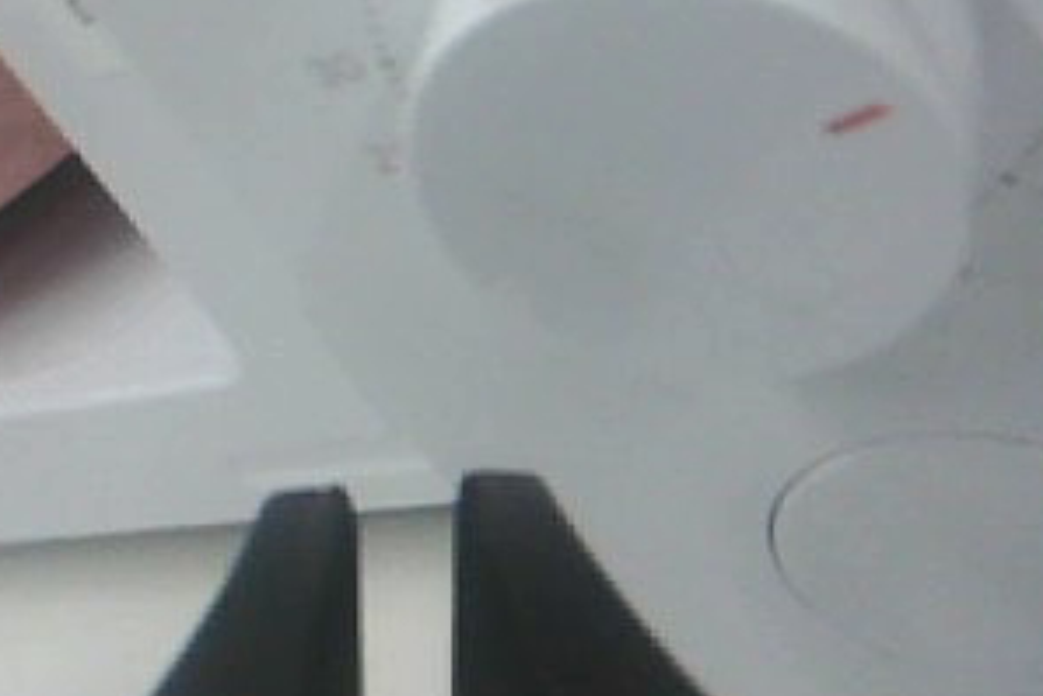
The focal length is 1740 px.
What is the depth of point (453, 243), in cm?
12.1
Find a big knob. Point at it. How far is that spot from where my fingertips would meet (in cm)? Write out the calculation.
Where the fingertips would meet: pixel (372, 609), depth ≈ 12.0 cm
Big knob: pixel (691, 120), depth ≈ 10.8 cm
Ahead = object depth - fingertip depth = 10.8 - 12.0 = -1.2 cm
Right of the fingertips ≈ 2.0 cm
Down from the fingertips ≈ -3.3 cm
Straight-line distance = √(ahead² + right² + down²) = √((-1.2)² + 2.0² + (-3.3)²) = 4.0 cm
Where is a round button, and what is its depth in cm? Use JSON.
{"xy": [1002, 564], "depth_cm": 15.4}
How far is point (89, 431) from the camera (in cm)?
24.8
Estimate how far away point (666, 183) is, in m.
0.11
